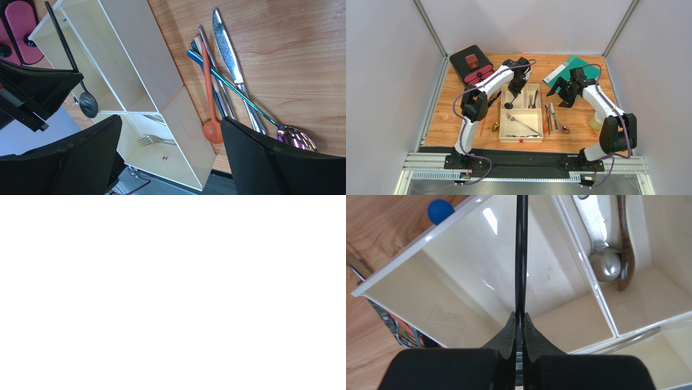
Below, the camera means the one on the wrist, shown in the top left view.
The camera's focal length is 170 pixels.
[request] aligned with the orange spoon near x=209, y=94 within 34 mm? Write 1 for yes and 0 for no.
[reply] 0
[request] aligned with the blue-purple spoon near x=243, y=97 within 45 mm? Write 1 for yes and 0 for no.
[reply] 0
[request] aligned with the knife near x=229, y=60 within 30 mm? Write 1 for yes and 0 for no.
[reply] 0
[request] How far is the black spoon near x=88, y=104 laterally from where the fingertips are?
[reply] Left: 154 mm.
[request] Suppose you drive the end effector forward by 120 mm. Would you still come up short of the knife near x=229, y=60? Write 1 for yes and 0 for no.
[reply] 0
